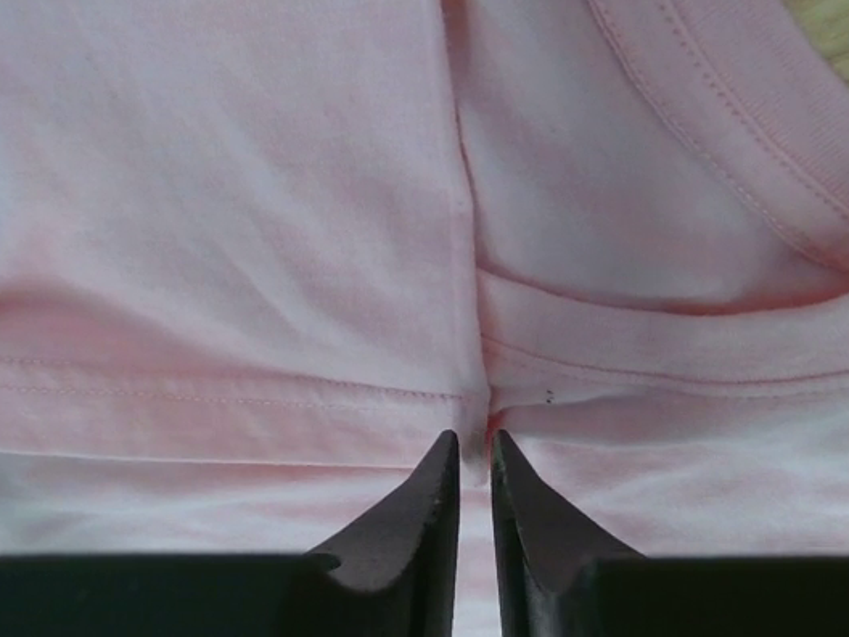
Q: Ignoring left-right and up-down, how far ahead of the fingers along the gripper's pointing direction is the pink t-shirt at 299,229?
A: 24 millimeters
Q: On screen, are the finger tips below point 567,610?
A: no
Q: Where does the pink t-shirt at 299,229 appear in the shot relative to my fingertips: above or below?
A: above
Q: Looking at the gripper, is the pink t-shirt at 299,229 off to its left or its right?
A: left
